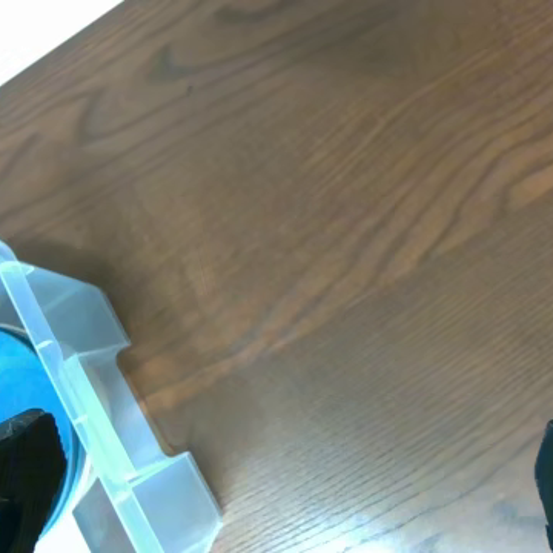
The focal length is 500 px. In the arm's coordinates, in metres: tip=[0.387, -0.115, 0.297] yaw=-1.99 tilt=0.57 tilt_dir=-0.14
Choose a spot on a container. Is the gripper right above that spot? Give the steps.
Container: pixel (148, 507)
Where the gripper would land: (361, 364)
Error right in the image ≈ -0.126 m
Error up in the image ≈ -0.083 m
Image right, in the arm's axes = (cos(yaw), sin(yaw)) = (cos(-1.99), sin(-1.99)) = (-0.407, -0.913)
Image up, in the arm's axes = (-sin(yaw), cos(yaw)) = (0.913, -0.407)
Move = error right × image right + error up × image up = -0.126 × (-0.407, -0.913) + (-0.083) × (0.913, -0.407) = (-0.024, 0.149) m
Goal = tip + move = (0.387, -0.115) + (-0.024, 0.149) = (0.363, 0.034) m
Distance to move = √((-0.024)² + 0.149²) = 0.151 m
Lined up (within 0.02 m)? 0.151 ≥ 0.02, so no
